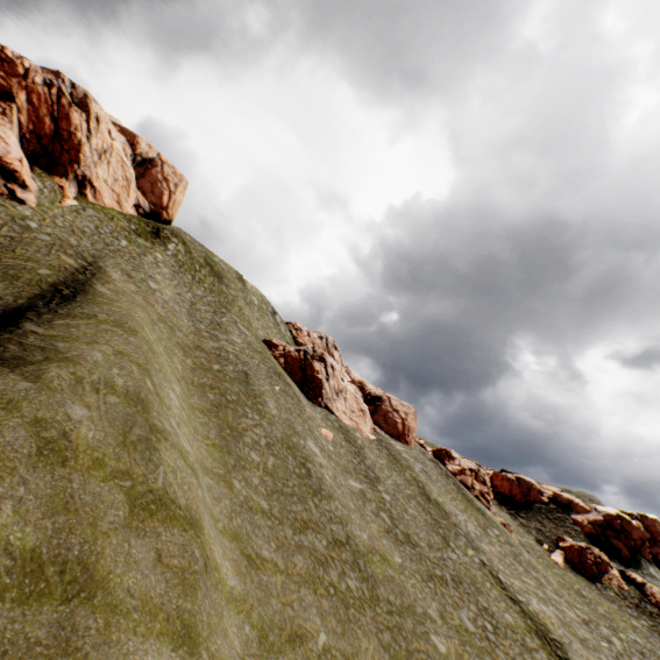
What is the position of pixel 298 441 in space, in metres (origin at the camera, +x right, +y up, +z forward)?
(-2.55, -9.05, 29.59)

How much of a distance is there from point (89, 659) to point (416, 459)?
43251 millimetres

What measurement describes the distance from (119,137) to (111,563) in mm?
53647

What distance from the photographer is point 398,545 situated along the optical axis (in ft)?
90.0

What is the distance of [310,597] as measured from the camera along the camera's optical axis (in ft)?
57.1

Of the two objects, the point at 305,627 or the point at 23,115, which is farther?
the point at 23,115

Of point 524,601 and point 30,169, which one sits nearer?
point 524,601

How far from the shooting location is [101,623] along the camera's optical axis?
8.47 m

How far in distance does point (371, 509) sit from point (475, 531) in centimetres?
1417

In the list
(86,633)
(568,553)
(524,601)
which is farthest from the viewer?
(568,553)

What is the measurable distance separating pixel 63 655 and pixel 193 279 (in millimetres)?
43701

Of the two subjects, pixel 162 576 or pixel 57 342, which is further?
pixel 57 342

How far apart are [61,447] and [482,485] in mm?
57875

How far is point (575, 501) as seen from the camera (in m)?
60.0

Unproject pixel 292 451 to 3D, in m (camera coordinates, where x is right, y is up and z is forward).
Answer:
(-2.83, -9.16, 27.66)

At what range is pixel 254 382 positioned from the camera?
33739 millimetres

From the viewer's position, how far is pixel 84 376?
14014mm

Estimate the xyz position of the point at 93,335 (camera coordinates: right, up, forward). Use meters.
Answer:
(-11.40, -0.32, 17.73)

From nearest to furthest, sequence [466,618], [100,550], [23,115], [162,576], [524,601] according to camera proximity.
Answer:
[100,550] < [162,576] < [466,618] < [524,601] < [23,115]

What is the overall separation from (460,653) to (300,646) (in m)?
12.0

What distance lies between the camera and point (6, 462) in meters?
9.55

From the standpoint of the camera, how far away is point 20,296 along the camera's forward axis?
2062cm

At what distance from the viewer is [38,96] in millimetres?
37276
